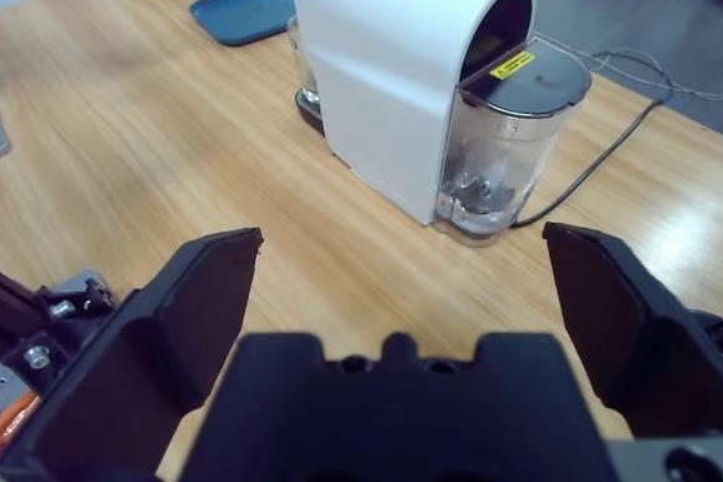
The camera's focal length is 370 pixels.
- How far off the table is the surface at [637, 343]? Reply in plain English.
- It's 25.0 centimetres up.
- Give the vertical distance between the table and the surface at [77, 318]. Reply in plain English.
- It's 2.8 centimetres up.
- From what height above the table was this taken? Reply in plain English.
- It's 32.2 centimetres up.
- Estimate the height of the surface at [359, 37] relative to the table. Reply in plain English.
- Its height is 16.3 centimetres.
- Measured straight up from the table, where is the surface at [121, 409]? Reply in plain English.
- Its height is 24.8 centimetres.
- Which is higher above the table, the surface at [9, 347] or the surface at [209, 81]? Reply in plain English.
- It's the surface at [9, 347].
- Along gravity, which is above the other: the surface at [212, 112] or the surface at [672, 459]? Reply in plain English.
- It's the surface at [672, 459].
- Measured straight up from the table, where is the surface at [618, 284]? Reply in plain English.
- It's 25.1 centimetres up.
